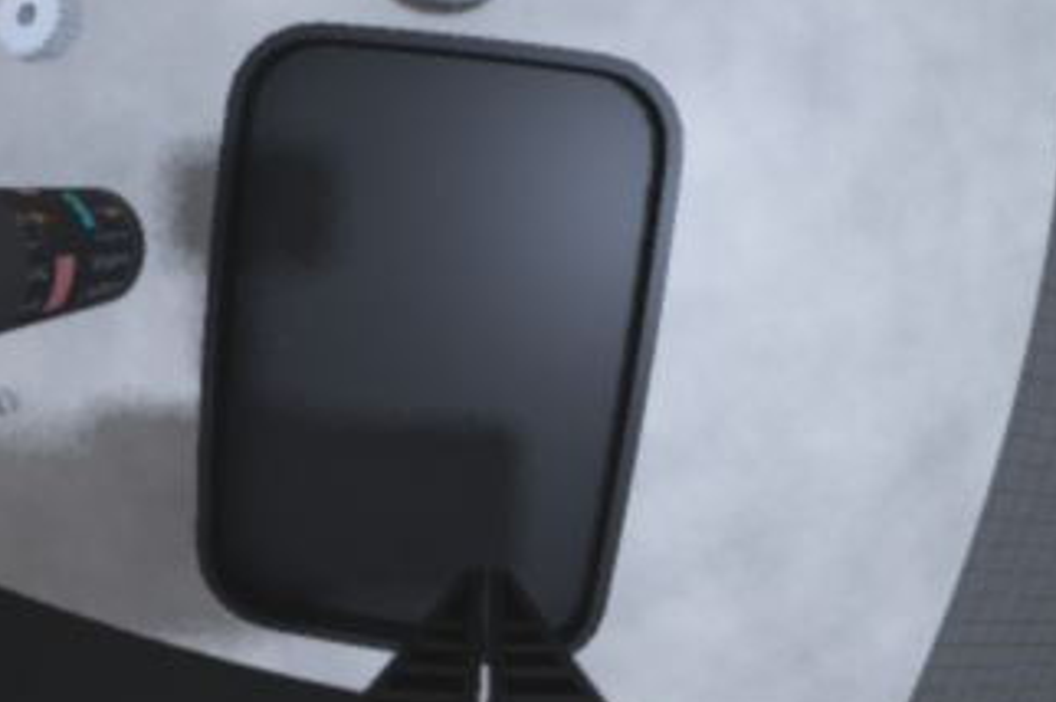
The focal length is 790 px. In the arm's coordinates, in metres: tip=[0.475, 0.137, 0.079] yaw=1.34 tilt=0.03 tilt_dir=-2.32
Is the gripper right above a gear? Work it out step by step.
Gear: pixel (50, 24)
Going straight down, the gripper lands at: (500, 415)
Error right in the image ≈ -0.193 m
Error up in the image ≈ 0.159 m
Image right, in the arm's axes = (cos(yaw), sin(yaw)) = (cos(1.34), sin(1.34)) = (0.229, 0.973)
Image up, in the arm's axes = (-sin(yaw), cos(yaw)) = (-0.973, 0.229)
Move = error right × image right + error up × image up = -0.193 × (0.229, 0.973) + 0.159 × (-0.973, 0.229) = (-0.199, -0.151) m
Goal = tip + move = (0.475, 0.137) + (-0.199, -0.151) = (0.276, -0.014) m
Distance to move = √((-0.199)² + (-0.151)²) = 0.250 m
Lined up (within 0.02 m)? 0.250 ≥ 0.02, so no
